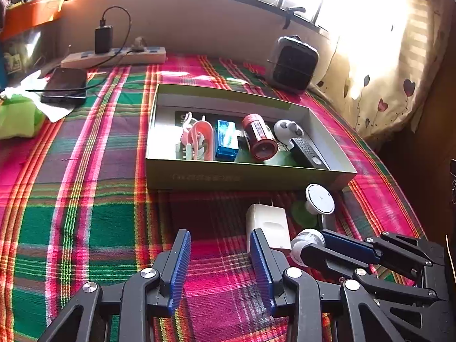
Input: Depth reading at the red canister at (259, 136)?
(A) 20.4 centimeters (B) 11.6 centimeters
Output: (A) 20.4 centimeters
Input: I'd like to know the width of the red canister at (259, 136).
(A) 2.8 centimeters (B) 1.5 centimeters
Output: (A) 2.8 centimeters
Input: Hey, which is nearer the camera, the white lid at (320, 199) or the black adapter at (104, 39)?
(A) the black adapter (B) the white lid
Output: (B) the white lid
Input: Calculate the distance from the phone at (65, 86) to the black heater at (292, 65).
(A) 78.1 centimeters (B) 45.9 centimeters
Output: (B) 45.9 centimeters
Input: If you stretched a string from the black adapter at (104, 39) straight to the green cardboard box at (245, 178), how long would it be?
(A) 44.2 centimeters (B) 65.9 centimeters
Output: (A) 44.2 centimeters
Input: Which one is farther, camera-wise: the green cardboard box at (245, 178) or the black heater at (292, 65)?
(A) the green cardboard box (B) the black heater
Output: (B) the black heater
